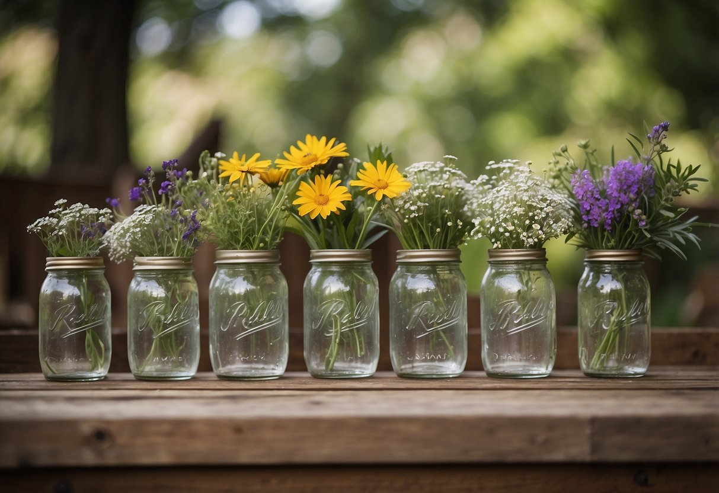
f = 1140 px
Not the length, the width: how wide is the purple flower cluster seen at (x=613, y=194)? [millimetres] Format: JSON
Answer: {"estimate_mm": 80}
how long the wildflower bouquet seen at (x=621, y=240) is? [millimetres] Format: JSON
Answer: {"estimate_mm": 245}
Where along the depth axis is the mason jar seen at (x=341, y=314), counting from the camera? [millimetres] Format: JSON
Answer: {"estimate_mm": 1157}
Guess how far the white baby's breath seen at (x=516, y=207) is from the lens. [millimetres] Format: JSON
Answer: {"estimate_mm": 1138}
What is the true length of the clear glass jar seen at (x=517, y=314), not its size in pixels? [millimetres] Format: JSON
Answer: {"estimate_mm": 128}
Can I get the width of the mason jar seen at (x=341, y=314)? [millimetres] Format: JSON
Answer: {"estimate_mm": 75}
